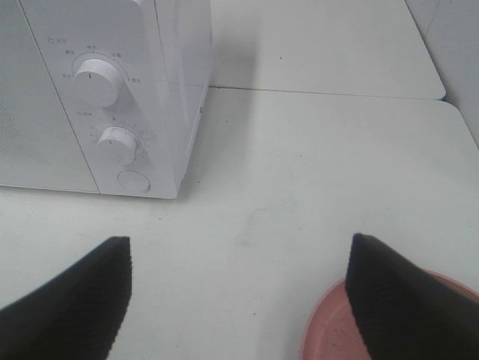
Would the plate near (329, 330) remain out ahead of the end effector after it moves 390 mm forward? Write 1 for yes and 0 for no.
0
how much do we translate the arm in the plane perpendicular to the gripper's axis to target the plate near (329, 330)
Right: 88 mm, down: 198 mm.
